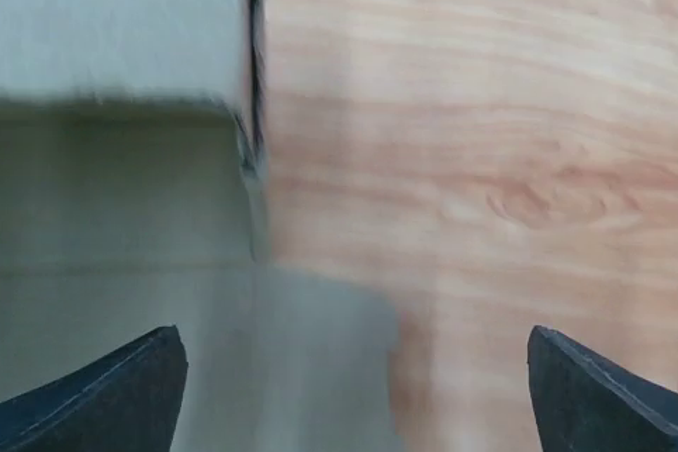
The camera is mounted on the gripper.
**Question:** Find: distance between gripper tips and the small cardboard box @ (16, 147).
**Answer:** Roughly 13.2 cm.

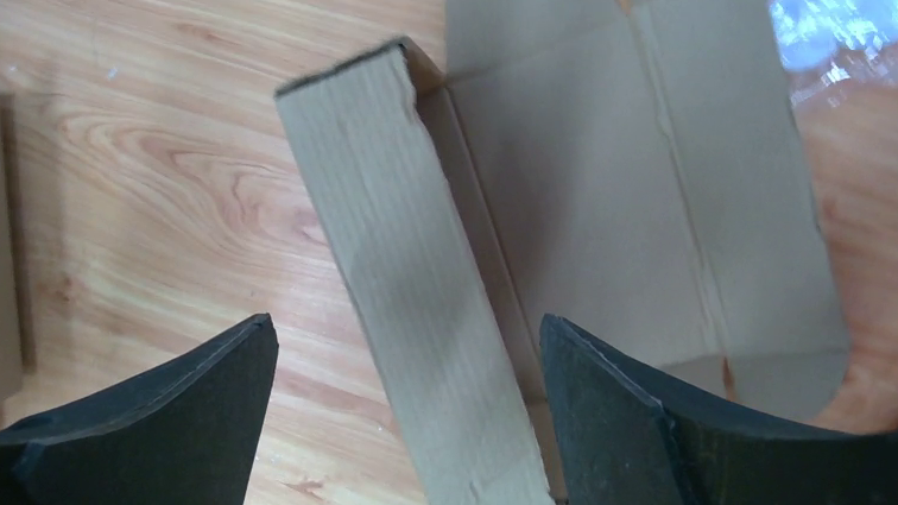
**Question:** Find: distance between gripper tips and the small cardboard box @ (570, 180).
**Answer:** Roughly 14.9 cm.

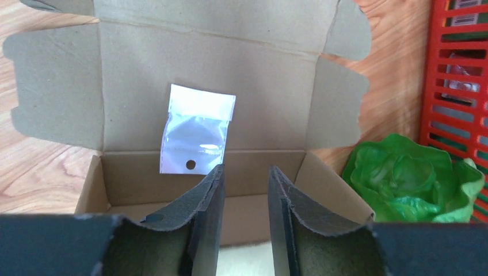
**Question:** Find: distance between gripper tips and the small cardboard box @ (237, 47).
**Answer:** Roughly 10.2 cm.

